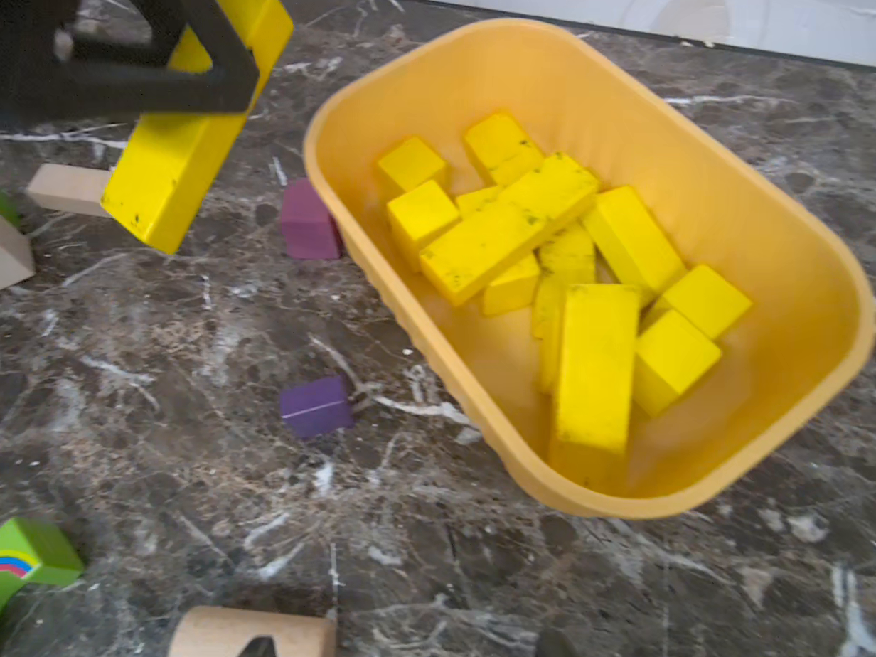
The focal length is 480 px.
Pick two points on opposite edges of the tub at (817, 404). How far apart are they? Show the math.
Actual size ≈ 24.7 cm
Opposite edges: (438, 38), (756, 464)
Apparent size = √((756 - 438)² + (464 - 38)²) = 532 px
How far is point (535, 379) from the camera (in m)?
0.249
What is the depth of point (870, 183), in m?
0.289
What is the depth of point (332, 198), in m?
0.221
